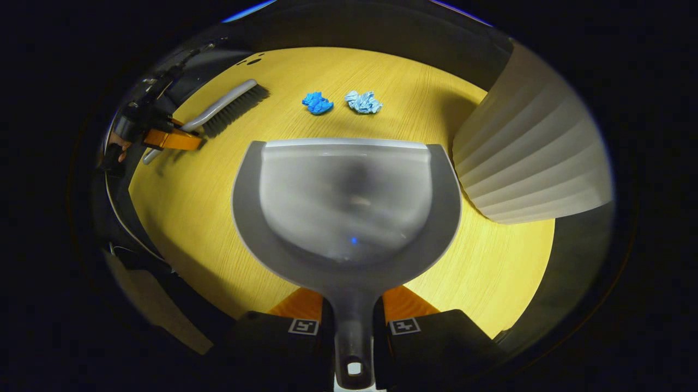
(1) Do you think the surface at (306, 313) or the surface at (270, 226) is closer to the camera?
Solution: the surface at (306, 313)
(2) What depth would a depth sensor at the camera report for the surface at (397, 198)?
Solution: 166 millimeters
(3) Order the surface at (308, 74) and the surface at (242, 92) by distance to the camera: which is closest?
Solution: the surface at (242, 92)
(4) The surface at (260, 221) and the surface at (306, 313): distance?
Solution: 101 millimeters
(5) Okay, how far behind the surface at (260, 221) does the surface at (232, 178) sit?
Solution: 61 millimeters
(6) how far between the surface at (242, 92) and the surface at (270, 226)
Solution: 269 millimeters
